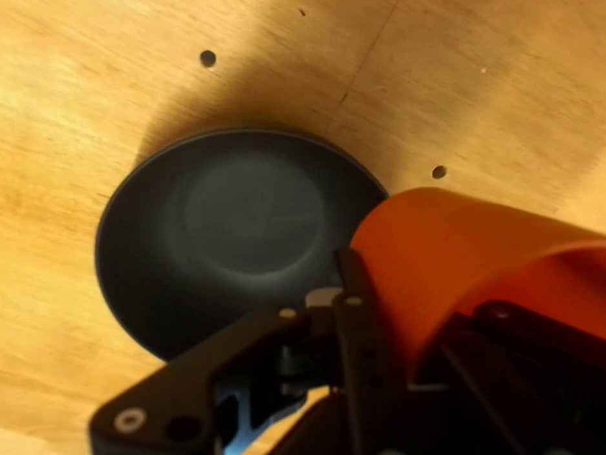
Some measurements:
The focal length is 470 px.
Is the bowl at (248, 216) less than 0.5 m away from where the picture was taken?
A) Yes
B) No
A
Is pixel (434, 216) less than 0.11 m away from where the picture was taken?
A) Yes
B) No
B
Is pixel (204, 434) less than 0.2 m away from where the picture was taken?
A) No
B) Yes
B
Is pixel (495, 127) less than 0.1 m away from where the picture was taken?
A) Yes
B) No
B
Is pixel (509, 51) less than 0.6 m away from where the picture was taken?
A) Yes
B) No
A
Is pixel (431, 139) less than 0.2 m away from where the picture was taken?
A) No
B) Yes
A
